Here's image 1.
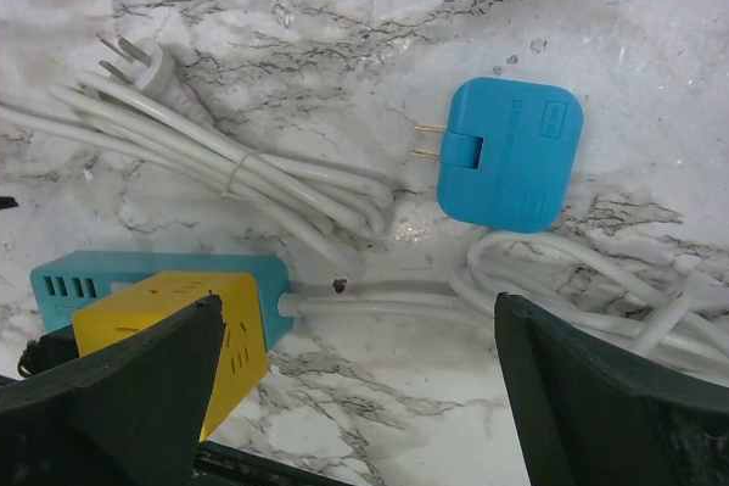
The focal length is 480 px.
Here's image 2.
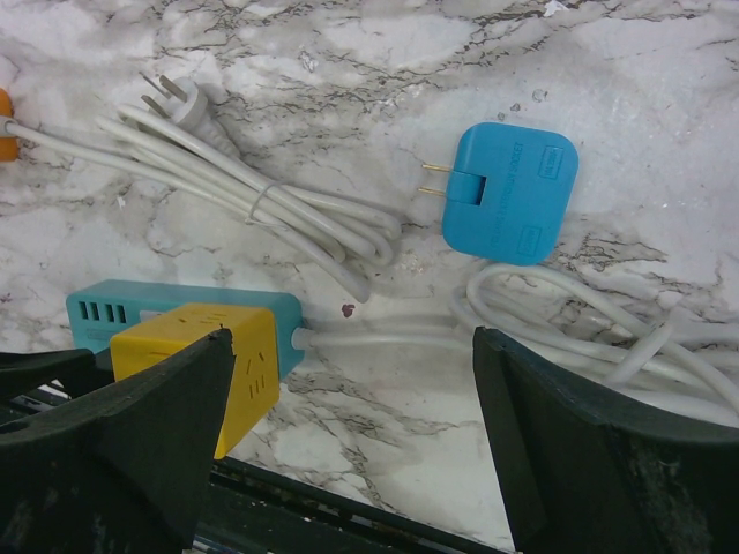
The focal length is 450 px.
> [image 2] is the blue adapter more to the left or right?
right
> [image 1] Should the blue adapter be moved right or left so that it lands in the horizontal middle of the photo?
left
